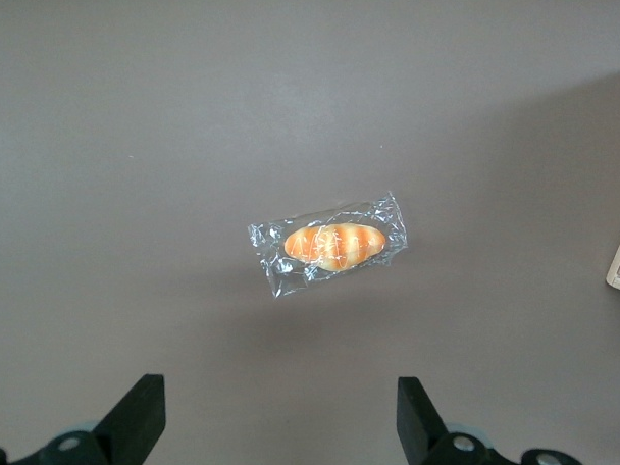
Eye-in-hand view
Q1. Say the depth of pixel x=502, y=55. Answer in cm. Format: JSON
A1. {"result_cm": 50.9}

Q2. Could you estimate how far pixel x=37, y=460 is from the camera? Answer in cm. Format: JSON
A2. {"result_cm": 9.9}

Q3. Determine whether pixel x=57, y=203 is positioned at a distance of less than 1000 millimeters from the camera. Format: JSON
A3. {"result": true}

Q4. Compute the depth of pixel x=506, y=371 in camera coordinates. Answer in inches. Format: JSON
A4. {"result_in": 22.1}

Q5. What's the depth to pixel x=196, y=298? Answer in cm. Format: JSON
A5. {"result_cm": 53.5}

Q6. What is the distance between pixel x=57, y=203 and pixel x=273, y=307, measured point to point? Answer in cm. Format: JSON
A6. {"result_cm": 31.7}

